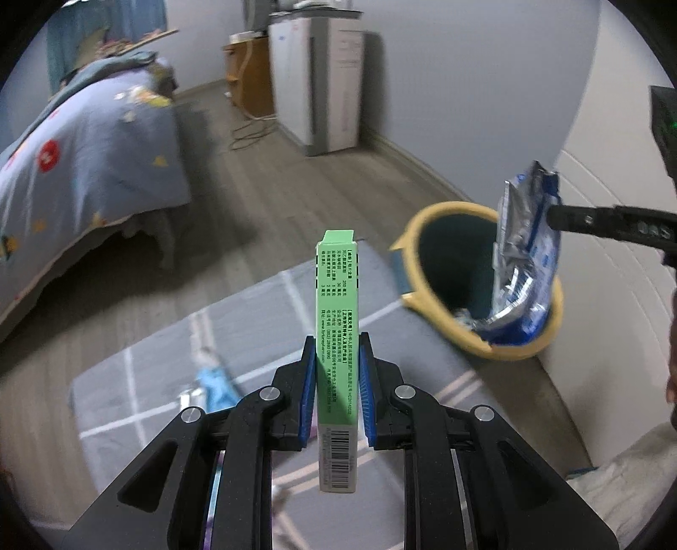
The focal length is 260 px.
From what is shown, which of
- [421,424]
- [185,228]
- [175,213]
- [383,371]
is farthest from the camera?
[185,228]

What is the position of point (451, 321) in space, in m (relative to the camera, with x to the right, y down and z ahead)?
(0.121, 0.045, 0.258)

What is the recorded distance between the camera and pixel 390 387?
0.080m

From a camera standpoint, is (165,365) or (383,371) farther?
(165,365)

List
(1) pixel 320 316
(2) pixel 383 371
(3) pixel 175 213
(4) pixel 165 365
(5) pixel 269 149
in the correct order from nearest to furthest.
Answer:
(2) pixel 383 371 → (1) pixel 320 316 → (4) pixel 165 365 → (3) pixel 175 213 → (5) pixel 269 149

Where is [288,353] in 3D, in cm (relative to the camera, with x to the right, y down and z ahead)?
(-5.5, 8.0, 27.4)

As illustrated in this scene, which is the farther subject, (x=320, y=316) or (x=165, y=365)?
(x=165, y=365)

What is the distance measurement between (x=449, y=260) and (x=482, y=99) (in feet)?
1.536

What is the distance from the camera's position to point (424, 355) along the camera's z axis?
0.269 m

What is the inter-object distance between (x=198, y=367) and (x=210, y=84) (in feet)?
10.511

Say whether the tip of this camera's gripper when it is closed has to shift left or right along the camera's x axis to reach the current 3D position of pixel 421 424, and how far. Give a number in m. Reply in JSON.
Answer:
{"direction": "right", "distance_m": 0.023}

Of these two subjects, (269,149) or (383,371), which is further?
(269,149)

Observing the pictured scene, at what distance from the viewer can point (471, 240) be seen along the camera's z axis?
416mm

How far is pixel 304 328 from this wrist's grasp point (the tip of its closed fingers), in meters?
0.166

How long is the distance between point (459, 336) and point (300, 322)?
0.177 meters

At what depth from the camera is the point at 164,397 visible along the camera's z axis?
230mm

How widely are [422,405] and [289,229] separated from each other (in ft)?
2.225

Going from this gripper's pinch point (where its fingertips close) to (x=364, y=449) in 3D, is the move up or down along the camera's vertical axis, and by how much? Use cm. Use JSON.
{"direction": "down", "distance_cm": 13.1}

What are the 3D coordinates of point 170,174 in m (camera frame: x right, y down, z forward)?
(-0.384, -0.240, 0.467)

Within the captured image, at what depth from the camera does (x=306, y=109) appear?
30.99 inches

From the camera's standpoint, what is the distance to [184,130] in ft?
4.041

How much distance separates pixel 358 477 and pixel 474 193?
2.498 feet

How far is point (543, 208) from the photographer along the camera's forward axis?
0.463 feet

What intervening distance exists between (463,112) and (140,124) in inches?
32.01

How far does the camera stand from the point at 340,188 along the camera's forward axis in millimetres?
822

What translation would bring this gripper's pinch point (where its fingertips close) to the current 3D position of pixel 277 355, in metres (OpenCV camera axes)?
(-0.067, 0.048, 0.141)

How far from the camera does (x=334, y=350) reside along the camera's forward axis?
10.6cm
